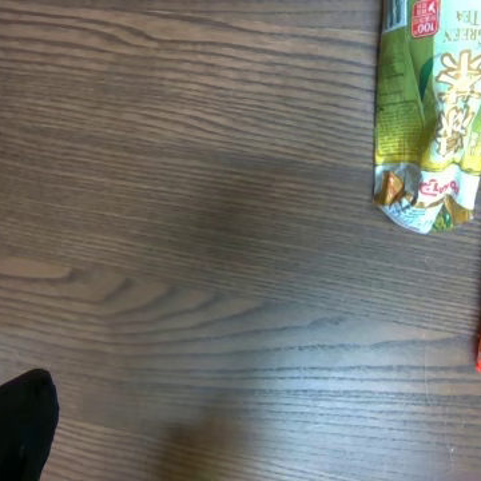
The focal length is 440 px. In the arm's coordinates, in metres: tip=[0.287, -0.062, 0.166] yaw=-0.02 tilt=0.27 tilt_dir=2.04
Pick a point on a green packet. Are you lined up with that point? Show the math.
Green packet: at (449, 38)
Spot straight below the gripper: (313, 235)
Error right in the image: about 0.059 m
Error up in the image: about 0.100 m
Image right, in the arm's axes = (cos(yaw), sin(yaw)) = (cos(-0.02), sin(-0.02)) = (1.000, -0.020)
Image up, in the arm's axes = (-sin(yaw), cos(yaw)) = (0.020, 1.000)
Move = error right * image right + error up * image up = 0.059 * (1.000, -0.020) + 0.100 * (0.020, 1.000) = (0.061, 0.099) m
Target = tip + move = (0.287, -0.062) + (0.061, 0.099) = (0.348, 0.037) m
Length of the move = sqrt(0.061^2 + 0.099^2) = 0.116 m
Lined up (within 0.02 m)? 0.116 >= 0.02, so no
